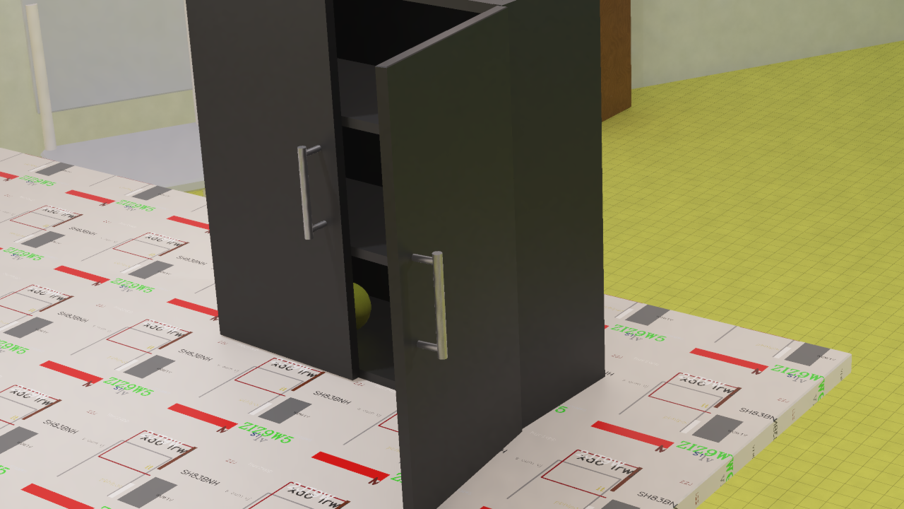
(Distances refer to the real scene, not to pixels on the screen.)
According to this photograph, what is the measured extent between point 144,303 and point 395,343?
803 millimetres

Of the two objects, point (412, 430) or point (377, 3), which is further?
point (377, 3)

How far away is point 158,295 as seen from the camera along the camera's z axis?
265.4 cm

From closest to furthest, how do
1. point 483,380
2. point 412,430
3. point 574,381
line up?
point 412,430 < point 483,380 < point 574,381

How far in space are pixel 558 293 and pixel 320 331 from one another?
1.131 feet

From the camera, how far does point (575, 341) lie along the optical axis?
2.27 m

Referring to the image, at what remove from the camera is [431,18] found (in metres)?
2.34

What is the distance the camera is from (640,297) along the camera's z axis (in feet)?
14.89

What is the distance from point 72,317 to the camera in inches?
102.15

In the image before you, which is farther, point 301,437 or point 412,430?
point 301,437

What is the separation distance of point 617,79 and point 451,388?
3.93 meters

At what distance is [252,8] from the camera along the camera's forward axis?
2252mm

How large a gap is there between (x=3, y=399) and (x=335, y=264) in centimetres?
47.4

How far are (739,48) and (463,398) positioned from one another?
4.41 metres

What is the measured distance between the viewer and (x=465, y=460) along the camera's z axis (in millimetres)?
2088

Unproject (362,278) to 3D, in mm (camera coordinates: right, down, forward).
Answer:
(-128, 34, 2584)

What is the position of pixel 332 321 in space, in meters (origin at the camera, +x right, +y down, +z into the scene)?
(-0.156, 0.087, 2.347)

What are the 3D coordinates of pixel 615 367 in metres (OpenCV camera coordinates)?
(0.215, 0.149, 2.365)

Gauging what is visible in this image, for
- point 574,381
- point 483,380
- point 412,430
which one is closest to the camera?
point 412,430

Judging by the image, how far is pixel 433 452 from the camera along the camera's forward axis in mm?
2018

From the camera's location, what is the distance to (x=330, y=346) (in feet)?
7.76

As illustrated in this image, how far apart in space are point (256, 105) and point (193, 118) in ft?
10.81

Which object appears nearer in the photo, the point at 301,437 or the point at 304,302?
the point at 301,437
